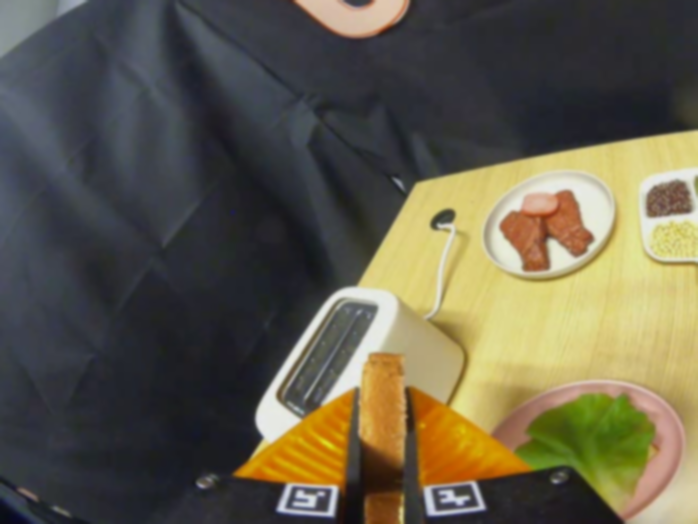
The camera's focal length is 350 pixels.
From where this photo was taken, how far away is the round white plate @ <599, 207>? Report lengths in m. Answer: 0.391 m
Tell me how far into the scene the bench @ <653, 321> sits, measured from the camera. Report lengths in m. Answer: 0.257 m
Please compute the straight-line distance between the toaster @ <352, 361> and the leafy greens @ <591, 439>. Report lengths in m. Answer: 0.233 m
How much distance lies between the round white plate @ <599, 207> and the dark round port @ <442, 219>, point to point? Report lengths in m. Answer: 0.303 m
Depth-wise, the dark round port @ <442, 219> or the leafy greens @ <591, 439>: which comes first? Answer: the leafy greens
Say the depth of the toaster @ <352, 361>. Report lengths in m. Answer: 0.298 m
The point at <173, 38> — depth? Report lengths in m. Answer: 0.777 m
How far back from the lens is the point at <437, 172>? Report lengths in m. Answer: 1.017 m
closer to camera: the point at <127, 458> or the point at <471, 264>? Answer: the point at <471, 264>
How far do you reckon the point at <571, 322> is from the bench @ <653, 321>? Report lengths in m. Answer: 0.100 m
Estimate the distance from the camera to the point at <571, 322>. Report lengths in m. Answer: 0.336 m
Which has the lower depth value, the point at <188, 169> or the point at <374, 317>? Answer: the point at <374, 317>
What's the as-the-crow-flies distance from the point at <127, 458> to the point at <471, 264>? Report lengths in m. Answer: 1.087 m
